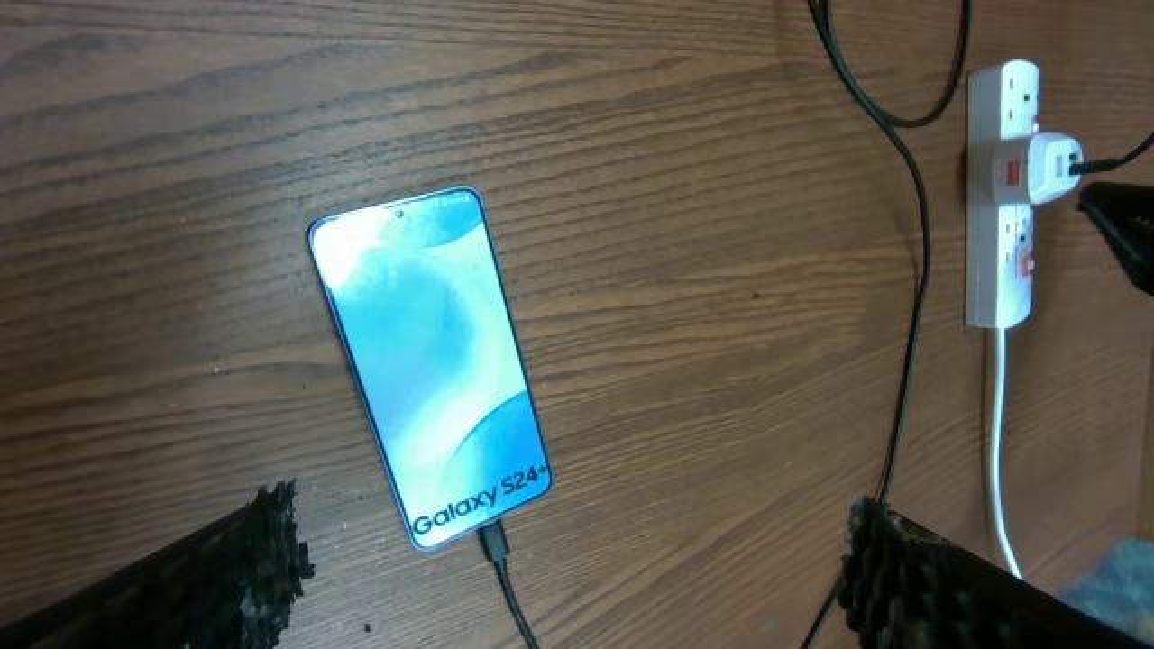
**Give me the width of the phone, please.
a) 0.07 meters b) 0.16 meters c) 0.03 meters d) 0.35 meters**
a

